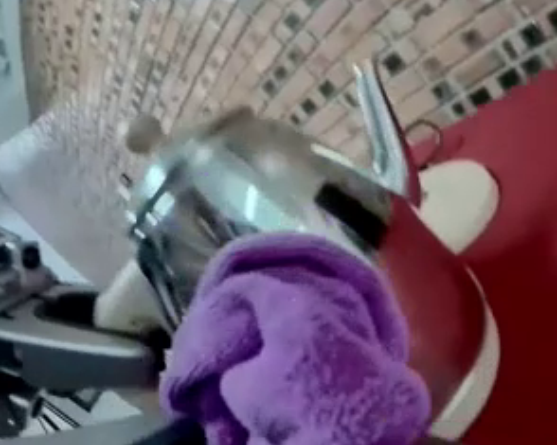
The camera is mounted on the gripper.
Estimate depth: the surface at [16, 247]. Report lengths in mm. Somewhere near 147mm.
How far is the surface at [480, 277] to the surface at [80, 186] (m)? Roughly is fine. Somewhere around 2.54m.
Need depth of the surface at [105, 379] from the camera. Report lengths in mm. The camera is 117mm from the surface at [105, 379].
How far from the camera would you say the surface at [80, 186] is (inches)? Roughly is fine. The surface at [80, 186] sits about 79in away.
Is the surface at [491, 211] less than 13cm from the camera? nope
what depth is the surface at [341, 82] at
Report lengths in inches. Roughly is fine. Depth: 27in.
